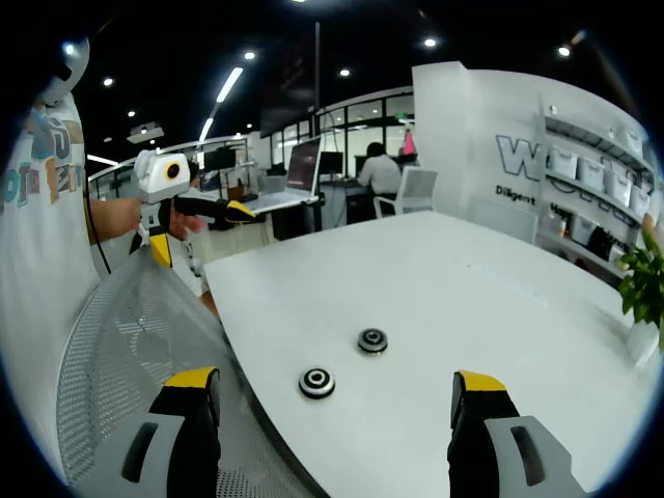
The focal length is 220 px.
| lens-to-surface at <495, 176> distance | 5.7 feet |
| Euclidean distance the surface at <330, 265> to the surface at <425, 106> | 8.5 feet |
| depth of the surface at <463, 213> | 6.9 feet |
